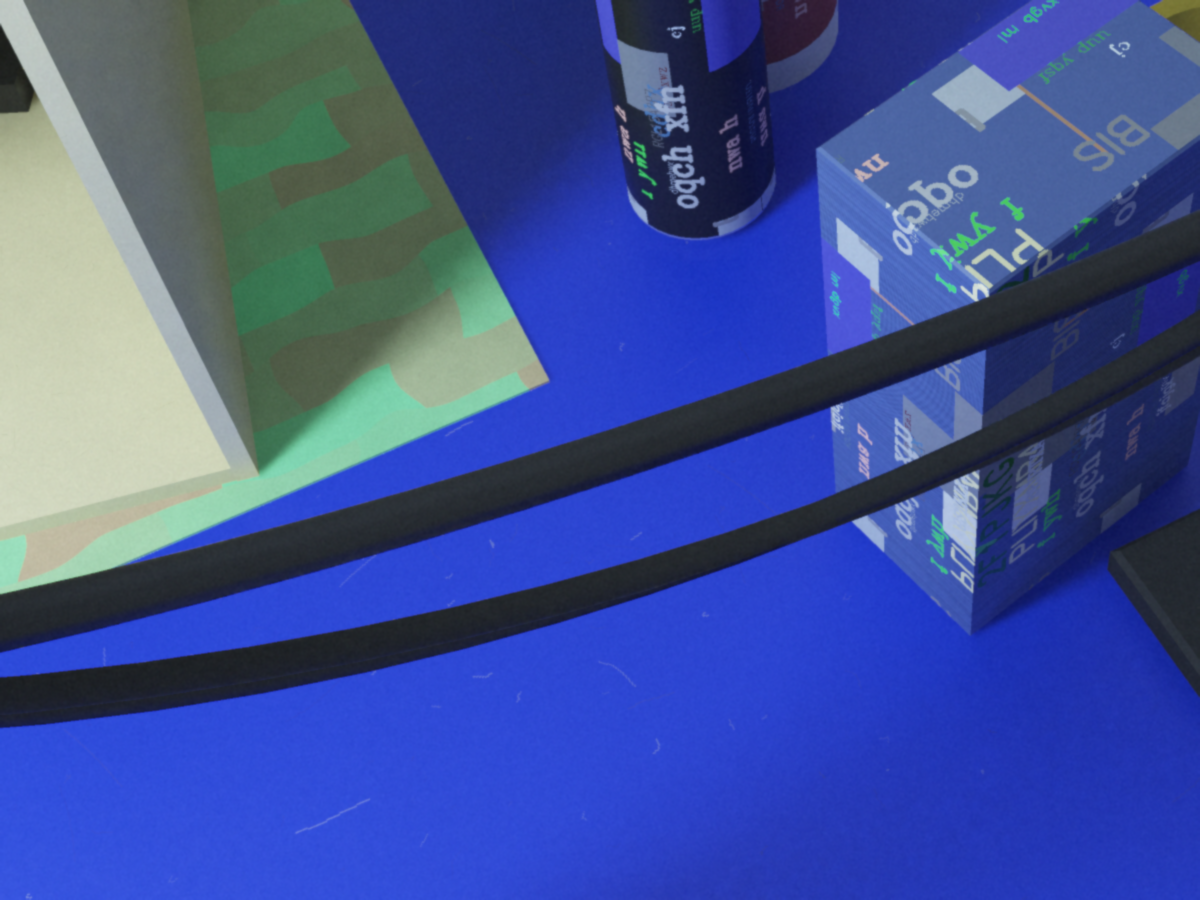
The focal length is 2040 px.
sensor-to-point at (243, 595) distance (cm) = 66.6
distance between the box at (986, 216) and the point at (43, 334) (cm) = 37.2
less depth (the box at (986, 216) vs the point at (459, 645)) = point at (459, 645)
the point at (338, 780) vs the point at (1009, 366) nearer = point at (1009, 366)
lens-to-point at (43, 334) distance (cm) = 72.5
